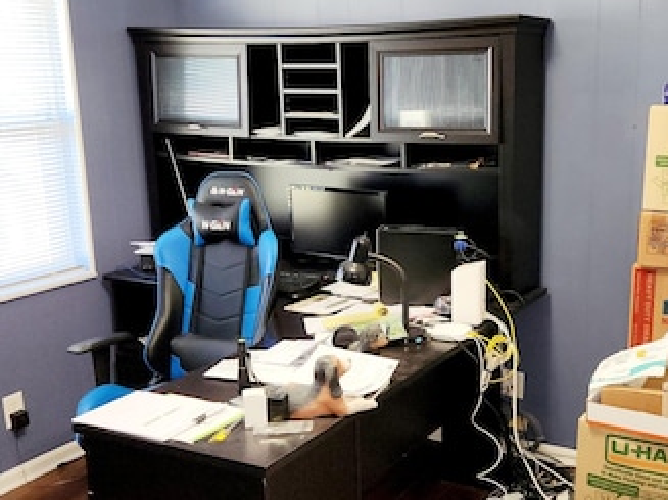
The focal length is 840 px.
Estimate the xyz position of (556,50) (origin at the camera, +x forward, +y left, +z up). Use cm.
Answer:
(334, -90, 81)

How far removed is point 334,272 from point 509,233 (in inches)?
34.5

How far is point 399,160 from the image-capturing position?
3594 millimetres

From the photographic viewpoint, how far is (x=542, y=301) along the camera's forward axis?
3539 millimetres

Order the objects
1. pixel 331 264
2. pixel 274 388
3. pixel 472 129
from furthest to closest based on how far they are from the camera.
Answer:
pixel 331 264, pixel 472 129, pixel 274 388

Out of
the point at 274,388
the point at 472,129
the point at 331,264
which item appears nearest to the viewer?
the point at 274,388

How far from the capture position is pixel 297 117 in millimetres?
3754

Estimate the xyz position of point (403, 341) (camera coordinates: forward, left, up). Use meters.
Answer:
(2.79, -0.23, -0.31)

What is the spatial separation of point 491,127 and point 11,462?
244 centimetres

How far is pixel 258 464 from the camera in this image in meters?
1.97

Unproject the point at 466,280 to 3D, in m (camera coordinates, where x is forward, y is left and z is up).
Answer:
(2.90, -0.46, -0.11)

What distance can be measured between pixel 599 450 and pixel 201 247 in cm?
182

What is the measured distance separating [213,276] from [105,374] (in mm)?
553

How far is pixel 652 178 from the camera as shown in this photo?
2.72 meters

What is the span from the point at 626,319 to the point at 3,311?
8.44ft

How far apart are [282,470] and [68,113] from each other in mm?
2441

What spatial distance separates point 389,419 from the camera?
8.89ft

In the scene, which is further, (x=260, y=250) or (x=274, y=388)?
(x=260, y=250)

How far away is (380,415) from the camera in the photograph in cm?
264

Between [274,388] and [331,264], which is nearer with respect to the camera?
[274,388]

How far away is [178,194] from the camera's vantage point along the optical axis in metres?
4.30

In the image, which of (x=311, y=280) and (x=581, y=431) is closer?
(x=581, y=431)

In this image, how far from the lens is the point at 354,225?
12.1ft
